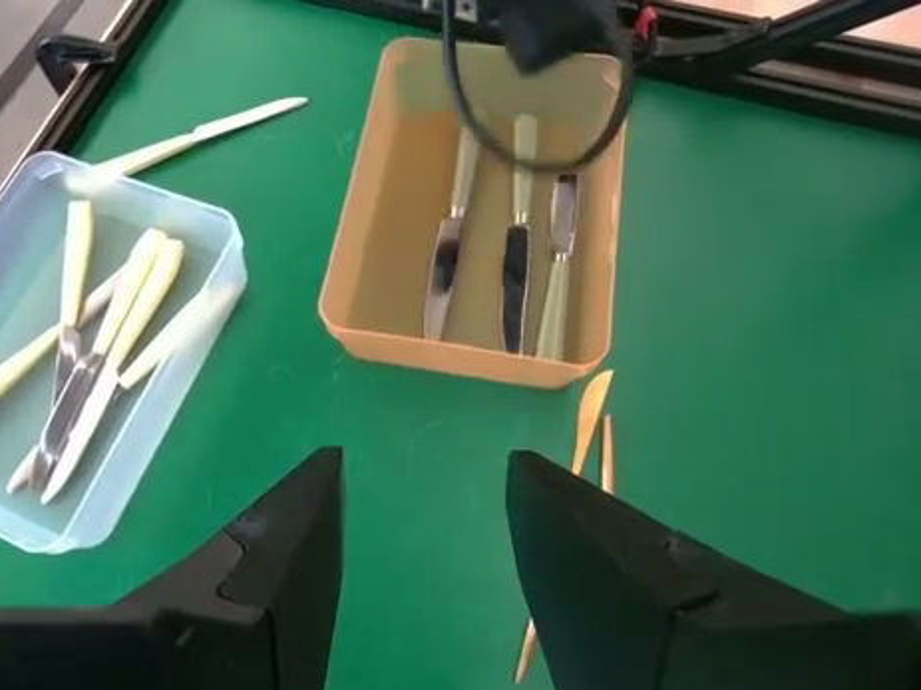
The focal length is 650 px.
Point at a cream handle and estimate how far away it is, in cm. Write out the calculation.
Pixel: (170, 257)
Endpoints: (115, 369), (179, 241)
Apparent size = √((179 - 115)² + (369 - 241)²) = 143 px
True size ≈ 11.2 cm
Distance = focal length · true size / apparent size = 650 · 11.2 / 143 = 50.9 cm
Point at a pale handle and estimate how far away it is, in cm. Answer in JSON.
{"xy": [76, 249], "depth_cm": 51.3}
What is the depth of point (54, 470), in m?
0.460
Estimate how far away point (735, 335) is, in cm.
46.3
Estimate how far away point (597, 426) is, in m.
0.448
